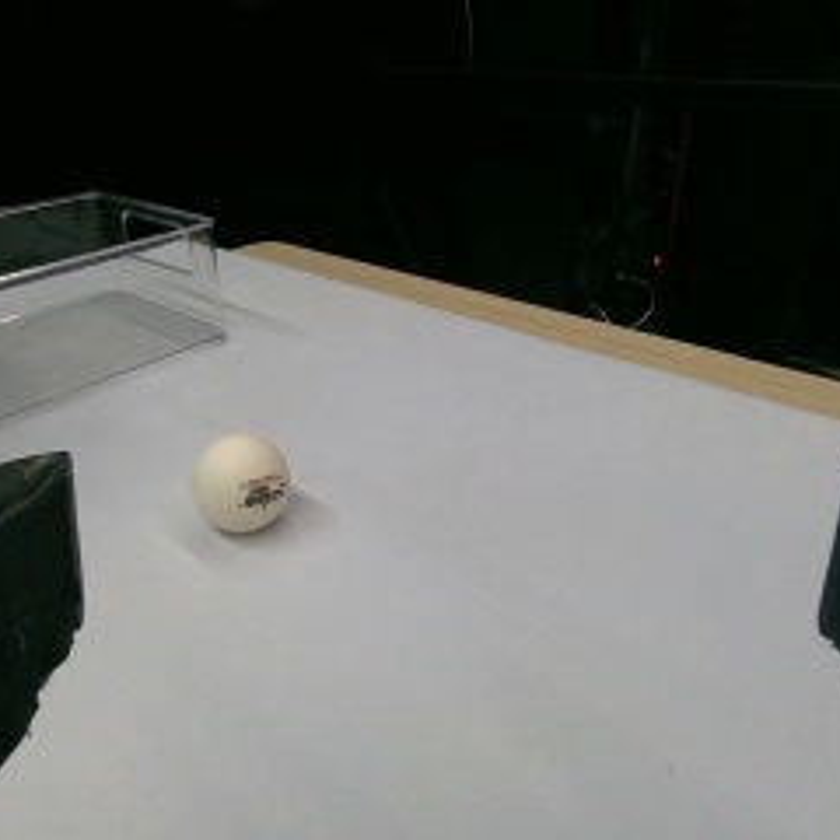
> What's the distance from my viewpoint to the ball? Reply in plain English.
I'd say 0.290 metres.
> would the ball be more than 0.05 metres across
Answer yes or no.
No.
